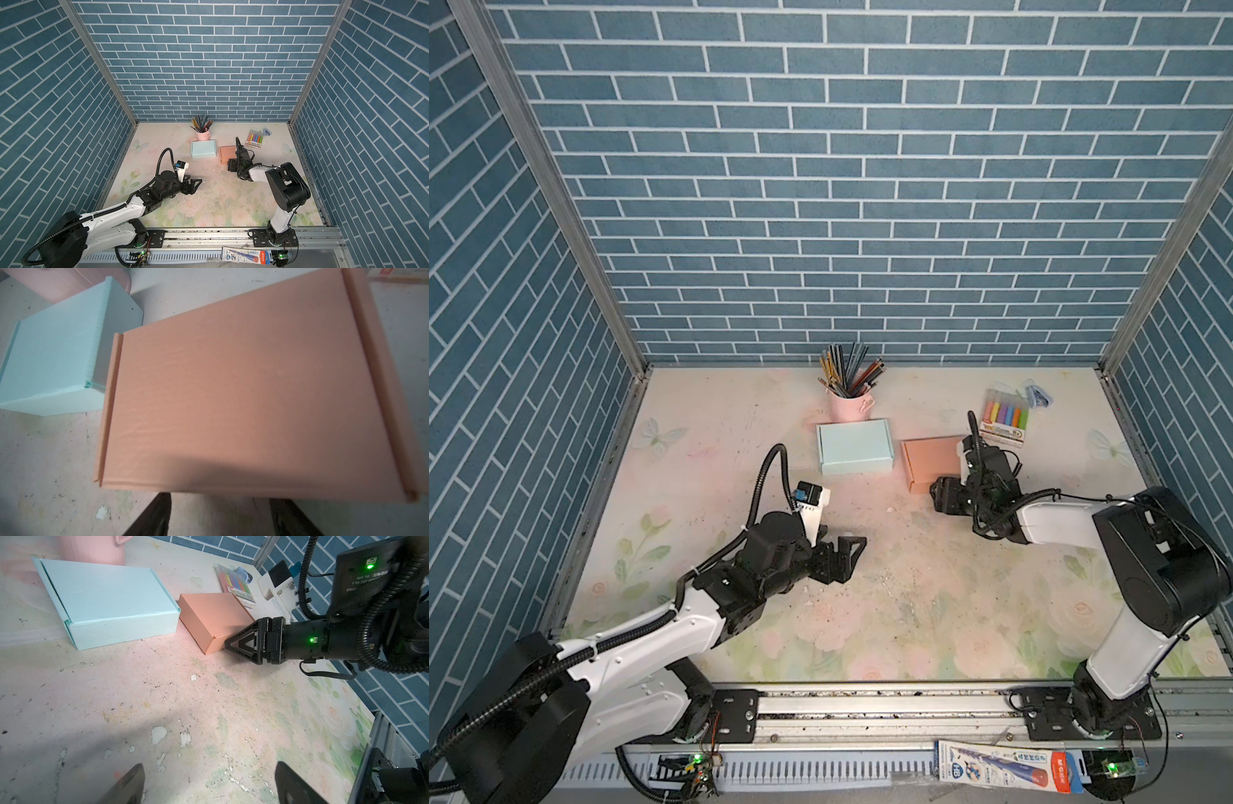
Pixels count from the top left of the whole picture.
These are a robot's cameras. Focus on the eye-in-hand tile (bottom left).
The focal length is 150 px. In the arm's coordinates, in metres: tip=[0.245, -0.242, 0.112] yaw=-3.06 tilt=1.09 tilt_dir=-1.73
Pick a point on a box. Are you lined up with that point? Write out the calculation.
Box: pixel (209, 612)
Spot straight below the gripper: (167, 777)
Gap right in the image ≈ 0.033 m
Gap up in the image ≈ 0.253 m
Image right, in the arm's axes = (cos(yaw), sin(yaw)) = (cos(-3.06), sin(-3.06)) = (-0.997, -0.082)
Image up, in the arm's axes = (-sin(yaw), cos(yaw)) = (0.082, -0.997)
Move = gap right × image right + gap up × image up = 0.033 × (-0.997, -0.082) + 0.253 × (0.082, -0.997) = (-0.012, -0.255) m
Goal = tip + move = (0.245, -0.242) + (-0.012, -0.255) = (0.233, -0.497) m
Length of the move = √((-0.012)² + (-0.255)²) = 0.255 m
Lined up (within 0.02 m)? 0.255 ≥ 0.02, so no
